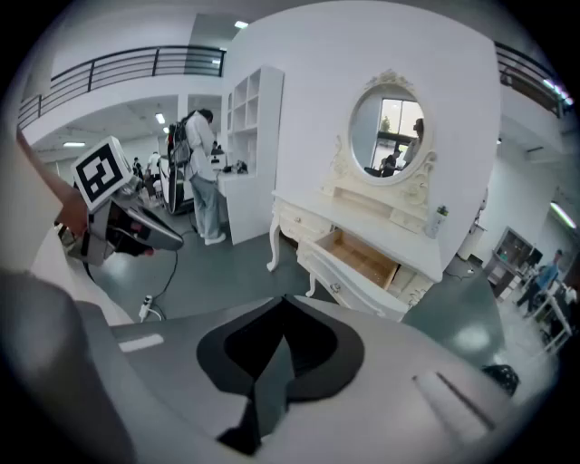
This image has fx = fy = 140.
Prompt: Distance of the spot at (259, 125) from the lens? Answer in inches.
Response: 44.0 inches

Prompt: how far is it the spot at (243, 190) to the spot at (200, 296)
Answer in inches.
Response: 41.5 inches

Prompt: How far away from the viewer does the spot at (312, 257) sit? Answer in inches.
Response: 18.0 inches

